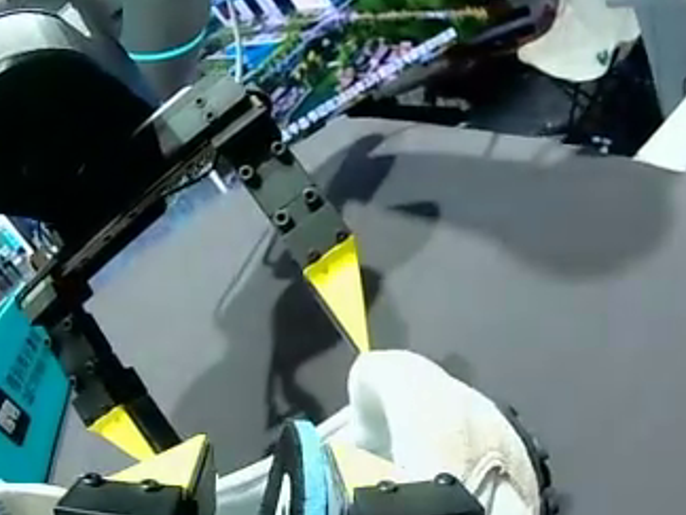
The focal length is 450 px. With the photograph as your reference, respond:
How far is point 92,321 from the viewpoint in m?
0.167

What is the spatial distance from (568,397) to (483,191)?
233mm

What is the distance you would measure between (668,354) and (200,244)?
0.659m

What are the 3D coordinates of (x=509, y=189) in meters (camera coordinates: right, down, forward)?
(0.146, -0.059, 0.371)

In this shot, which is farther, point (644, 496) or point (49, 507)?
point (644, 496)

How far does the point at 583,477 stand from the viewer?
0.517 ft

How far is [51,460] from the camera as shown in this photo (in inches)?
14.78

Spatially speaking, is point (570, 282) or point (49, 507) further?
point (570, 282)

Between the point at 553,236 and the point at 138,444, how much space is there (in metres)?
0.285

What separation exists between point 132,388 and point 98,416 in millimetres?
18

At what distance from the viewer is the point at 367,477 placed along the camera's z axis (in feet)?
0.306

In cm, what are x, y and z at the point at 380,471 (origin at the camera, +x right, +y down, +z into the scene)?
(1.0, 5.0, 9.7)

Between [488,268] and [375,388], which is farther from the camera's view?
[488,268]

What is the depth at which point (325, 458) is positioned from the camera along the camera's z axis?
0.101 meters

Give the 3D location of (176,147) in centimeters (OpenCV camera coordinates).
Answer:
(-5.7, -3.9, 14.6)

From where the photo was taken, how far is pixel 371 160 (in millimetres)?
604

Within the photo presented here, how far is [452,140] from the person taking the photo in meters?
0.513

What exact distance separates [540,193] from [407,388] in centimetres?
29.3

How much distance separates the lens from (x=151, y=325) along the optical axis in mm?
537

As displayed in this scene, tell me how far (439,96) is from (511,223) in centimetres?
318.3

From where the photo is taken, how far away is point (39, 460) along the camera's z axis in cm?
35.5

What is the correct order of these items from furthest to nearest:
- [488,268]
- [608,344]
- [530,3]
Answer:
[530,3]
[488,268]
[608,344]

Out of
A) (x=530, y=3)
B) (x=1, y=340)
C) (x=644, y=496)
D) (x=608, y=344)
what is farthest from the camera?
(x=530, y=3)
